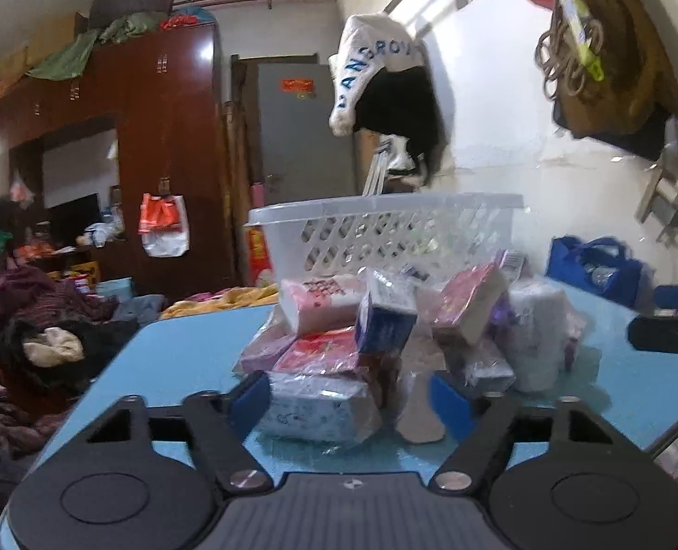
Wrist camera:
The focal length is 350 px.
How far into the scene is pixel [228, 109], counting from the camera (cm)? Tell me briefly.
Approximately 249 cm.
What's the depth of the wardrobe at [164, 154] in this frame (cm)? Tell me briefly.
212 cm, roughly.
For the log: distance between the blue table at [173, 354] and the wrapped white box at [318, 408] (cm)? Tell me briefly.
About 23 cm.
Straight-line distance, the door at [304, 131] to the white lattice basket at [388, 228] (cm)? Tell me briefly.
Straight line: 257 cm.
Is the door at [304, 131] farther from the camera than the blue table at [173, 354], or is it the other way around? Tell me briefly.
The door, by depth.
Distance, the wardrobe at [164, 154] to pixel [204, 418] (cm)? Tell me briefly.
approx 253 cm
